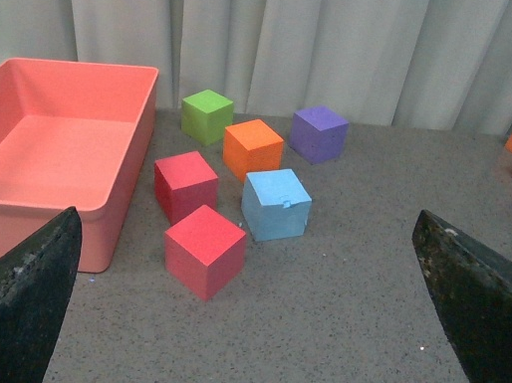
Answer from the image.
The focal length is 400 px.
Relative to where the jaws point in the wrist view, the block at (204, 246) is 20.0 cm down.
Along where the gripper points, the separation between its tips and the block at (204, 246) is 20.5 cm.
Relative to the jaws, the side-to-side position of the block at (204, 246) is 1.1 cm to the left.
